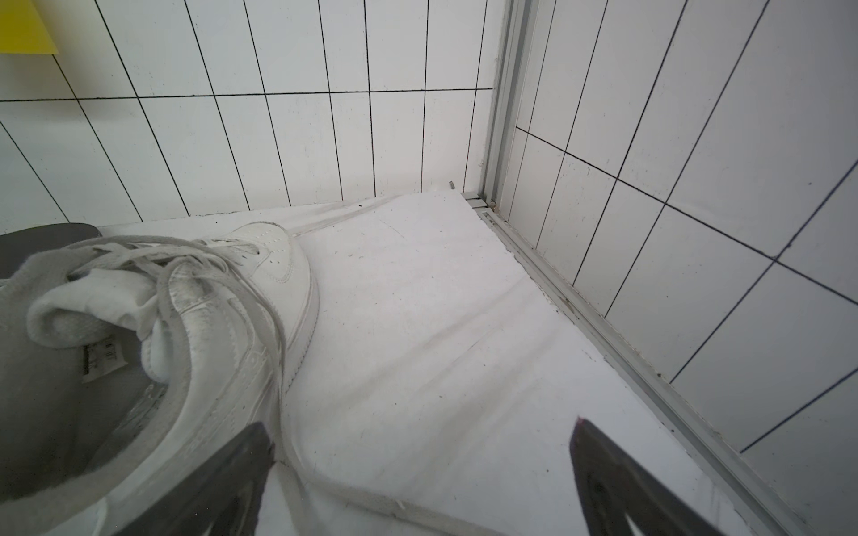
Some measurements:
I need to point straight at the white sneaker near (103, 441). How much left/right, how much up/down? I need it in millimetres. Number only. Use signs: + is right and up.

[-171, -63]

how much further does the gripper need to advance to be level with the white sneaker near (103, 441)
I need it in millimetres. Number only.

41

